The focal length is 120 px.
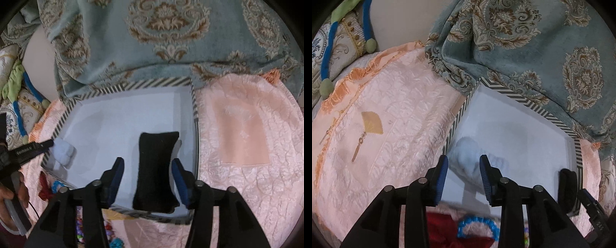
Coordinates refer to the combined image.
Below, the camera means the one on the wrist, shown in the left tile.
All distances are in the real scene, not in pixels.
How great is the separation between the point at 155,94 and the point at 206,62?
5.84 inches

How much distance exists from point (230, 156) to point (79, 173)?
260 mm

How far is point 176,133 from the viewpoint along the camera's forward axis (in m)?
0.150

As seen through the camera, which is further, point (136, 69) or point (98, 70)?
point (98, 70)

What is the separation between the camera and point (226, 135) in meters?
0.147

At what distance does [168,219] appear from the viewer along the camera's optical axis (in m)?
0.099

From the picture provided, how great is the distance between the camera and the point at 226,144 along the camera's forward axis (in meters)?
0.141

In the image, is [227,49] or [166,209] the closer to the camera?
[166,209]

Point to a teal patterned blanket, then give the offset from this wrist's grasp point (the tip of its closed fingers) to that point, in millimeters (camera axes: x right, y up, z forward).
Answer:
(161,38), offset (33, 253, 80)

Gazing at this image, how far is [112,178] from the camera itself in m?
0.082

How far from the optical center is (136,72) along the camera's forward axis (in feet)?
0.873

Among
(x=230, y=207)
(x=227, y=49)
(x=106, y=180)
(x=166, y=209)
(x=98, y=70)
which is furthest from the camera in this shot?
(x=98, y=70)

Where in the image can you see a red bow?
[44, 191]

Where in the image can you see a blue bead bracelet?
(57, 185)

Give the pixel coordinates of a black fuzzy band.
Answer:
(155,171)

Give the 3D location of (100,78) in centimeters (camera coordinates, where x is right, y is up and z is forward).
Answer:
(-14.2, 15.8, 31.0)

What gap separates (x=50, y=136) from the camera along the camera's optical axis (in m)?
0.314

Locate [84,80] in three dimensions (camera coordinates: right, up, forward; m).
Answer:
(-0.212, 0.168, 0.330)

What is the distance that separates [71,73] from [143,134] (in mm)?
351

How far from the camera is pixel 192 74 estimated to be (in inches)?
8.70

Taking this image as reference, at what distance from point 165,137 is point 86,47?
0.335 m
